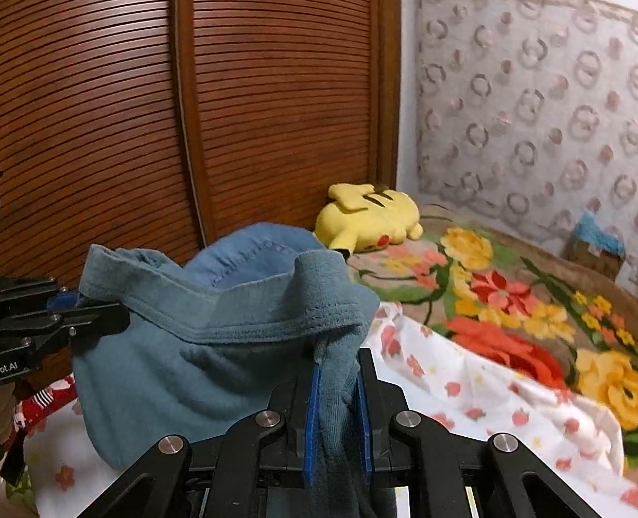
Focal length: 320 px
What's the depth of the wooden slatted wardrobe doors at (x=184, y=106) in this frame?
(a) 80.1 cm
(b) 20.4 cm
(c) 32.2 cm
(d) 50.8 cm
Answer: (a) 80.1 cm
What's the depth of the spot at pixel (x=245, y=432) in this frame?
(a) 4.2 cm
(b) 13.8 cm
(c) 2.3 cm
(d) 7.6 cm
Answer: (d) 7.6 cm
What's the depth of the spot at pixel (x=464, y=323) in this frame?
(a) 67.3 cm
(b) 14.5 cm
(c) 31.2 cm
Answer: (a) 67.3 cm
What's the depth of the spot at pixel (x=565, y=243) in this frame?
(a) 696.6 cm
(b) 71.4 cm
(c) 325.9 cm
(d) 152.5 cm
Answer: (d) 152.5 cm
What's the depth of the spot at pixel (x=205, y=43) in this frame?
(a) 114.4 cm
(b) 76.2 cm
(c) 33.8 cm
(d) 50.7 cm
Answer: (b) 76.2 cm
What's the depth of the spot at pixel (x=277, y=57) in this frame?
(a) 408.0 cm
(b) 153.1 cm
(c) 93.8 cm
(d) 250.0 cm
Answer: (c) 93.8 cm
